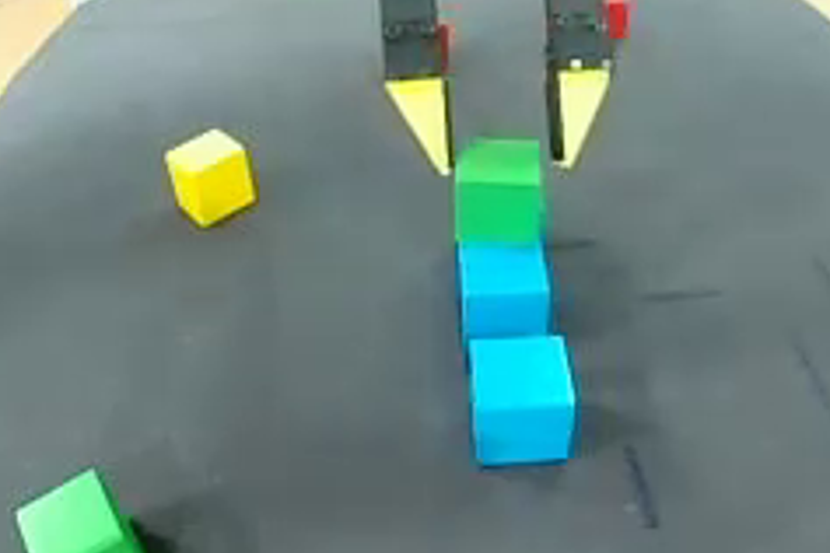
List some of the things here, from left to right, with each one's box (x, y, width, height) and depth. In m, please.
- yellow cube: [165, 130, 91, 98]; 0.309 m
- green cube: [452, 140, 94, 105]; 0.247 m
- blue cube: [455, 242, 95, 101]; 0.254 m
- blue cube: [469, 336, 109, 130]; 0.221 m

